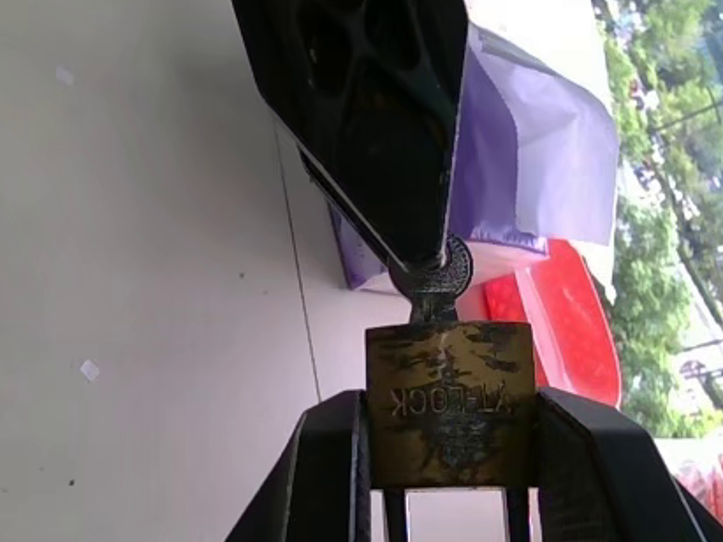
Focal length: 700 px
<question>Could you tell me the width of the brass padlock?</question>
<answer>22 mm.</answer>
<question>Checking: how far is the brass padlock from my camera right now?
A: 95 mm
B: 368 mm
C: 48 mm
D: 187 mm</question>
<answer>A: 95 mm</answer>
